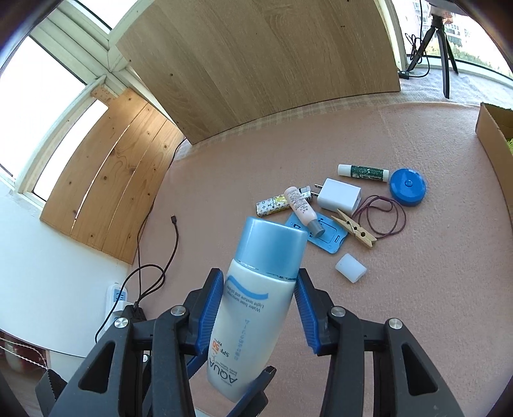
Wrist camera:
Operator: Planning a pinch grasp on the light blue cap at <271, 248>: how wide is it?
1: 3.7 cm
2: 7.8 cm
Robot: 1
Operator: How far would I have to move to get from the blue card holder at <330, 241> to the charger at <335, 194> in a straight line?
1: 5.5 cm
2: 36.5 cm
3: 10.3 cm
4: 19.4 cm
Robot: 1
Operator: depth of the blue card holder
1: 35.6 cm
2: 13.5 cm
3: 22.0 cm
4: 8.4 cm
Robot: 3
